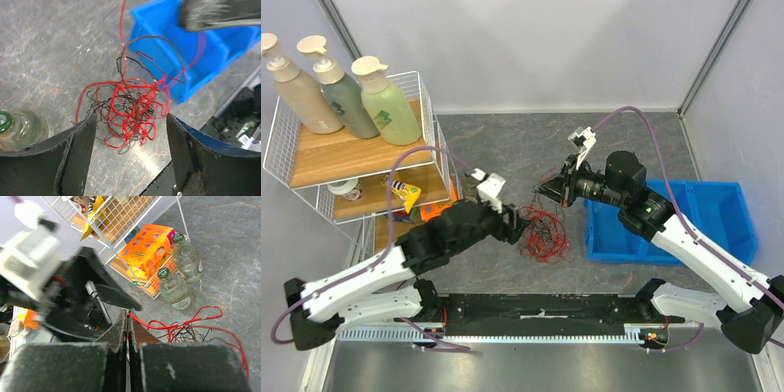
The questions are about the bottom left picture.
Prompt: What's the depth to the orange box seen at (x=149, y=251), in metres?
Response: 0.419

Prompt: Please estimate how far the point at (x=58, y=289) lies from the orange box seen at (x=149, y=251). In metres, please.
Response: 0.289

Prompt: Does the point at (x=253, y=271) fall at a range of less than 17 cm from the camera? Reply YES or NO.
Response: NO

